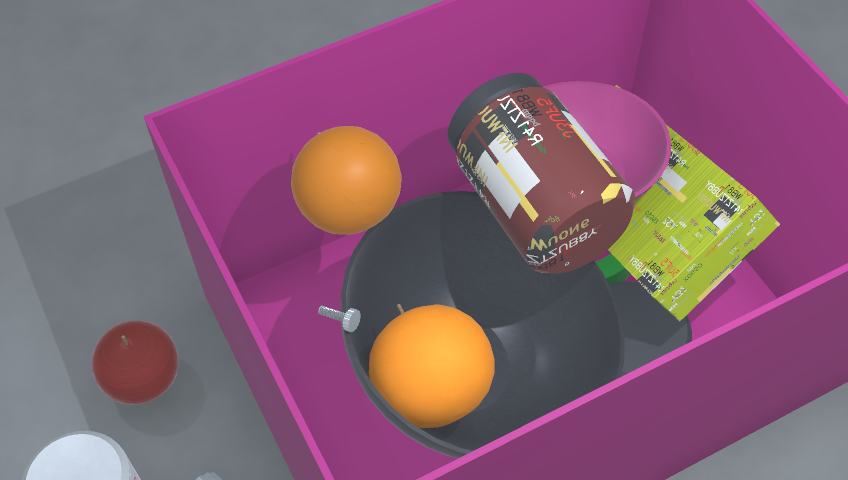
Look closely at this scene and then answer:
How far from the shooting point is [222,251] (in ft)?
2.810

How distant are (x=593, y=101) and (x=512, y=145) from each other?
166 mm

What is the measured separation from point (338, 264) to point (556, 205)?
0.919 ft

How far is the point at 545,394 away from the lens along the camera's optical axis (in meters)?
0.786

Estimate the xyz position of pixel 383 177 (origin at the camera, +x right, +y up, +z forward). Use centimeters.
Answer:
(-2.6, 4.0, 71.4)

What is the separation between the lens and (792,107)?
76.4 centimetres

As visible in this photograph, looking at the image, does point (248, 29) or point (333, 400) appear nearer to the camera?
point (333, 400)

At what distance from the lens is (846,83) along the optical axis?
3.310 feet

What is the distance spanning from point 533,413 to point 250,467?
21.0 centimetres

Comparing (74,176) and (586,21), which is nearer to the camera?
(586,21)

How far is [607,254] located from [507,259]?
0.416 ft

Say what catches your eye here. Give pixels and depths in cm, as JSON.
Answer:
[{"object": "bolt", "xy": [345, 317], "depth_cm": 69.6}]

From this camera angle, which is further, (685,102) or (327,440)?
(685,102)

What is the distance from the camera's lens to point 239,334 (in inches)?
28.31

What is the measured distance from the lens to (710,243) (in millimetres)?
742

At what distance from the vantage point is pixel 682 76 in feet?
2.881

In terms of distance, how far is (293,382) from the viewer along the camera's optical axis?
2.785 feet

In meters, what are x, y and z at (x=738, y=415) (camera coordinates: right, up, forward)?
(0.214, -0.120, 0.768)
